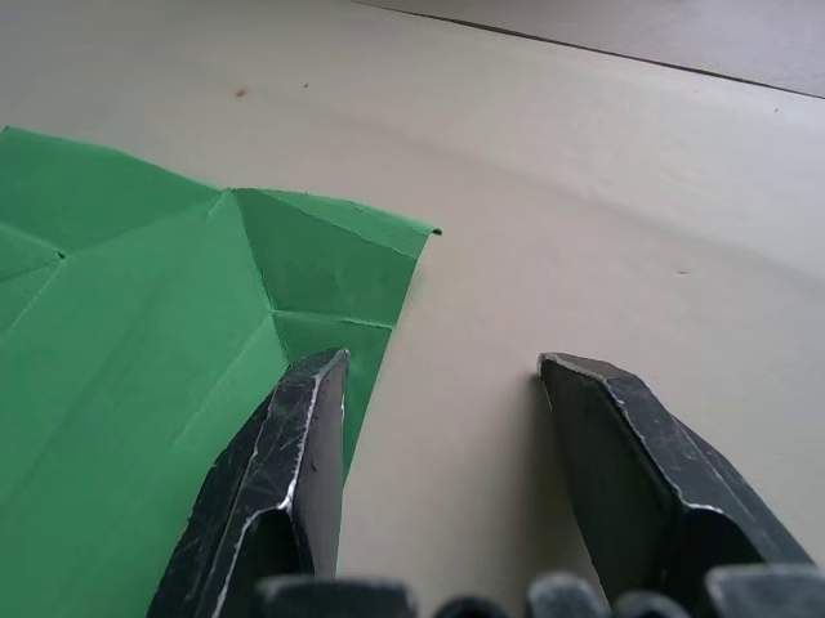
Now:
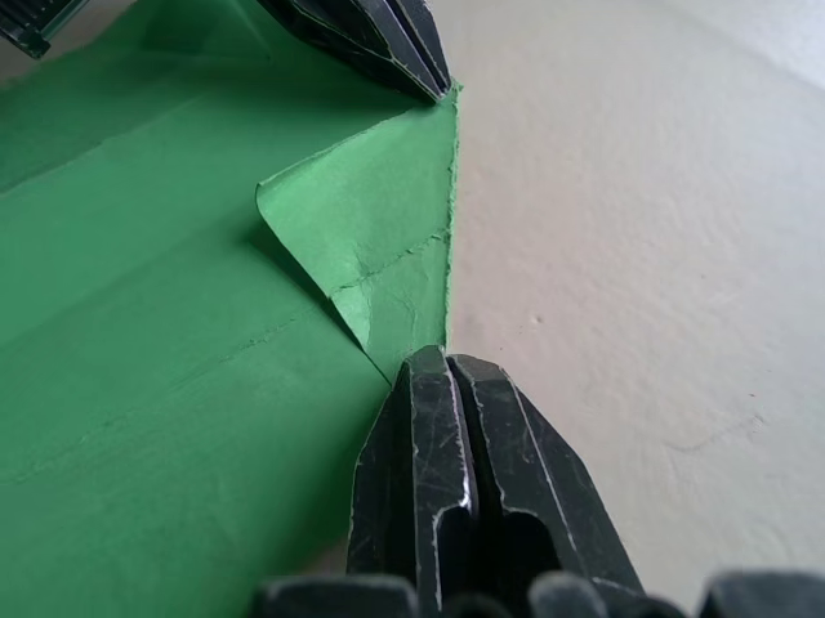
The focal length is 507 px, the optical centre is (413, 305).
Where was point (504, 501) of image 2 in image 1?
on the gripper
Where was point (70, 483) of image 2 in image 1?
out of view
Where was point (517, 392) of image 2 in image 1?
on the gripper
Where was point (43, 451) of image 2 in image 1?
out of view
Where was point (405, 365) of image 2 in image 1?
on the gripper
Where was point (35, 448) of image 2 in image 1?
out of view
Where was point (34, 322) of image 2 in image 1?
out of view
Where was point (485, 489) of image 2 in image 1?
on the gripper
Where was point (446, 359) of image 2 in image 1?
on the gripper
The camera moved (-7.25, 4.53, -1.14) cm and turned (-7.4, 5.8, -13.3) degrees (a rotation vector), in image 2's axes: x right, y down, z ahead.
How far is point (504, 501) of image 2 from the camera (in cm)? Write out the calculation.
Same point in image 1: it moves with the camera, so can't triangulate
Depth: about 5.9 cm
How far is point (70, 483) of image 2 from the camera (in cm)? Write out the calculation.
Same point in image 1: out of view, so can't triangulate
Depth: about 9.5 cm
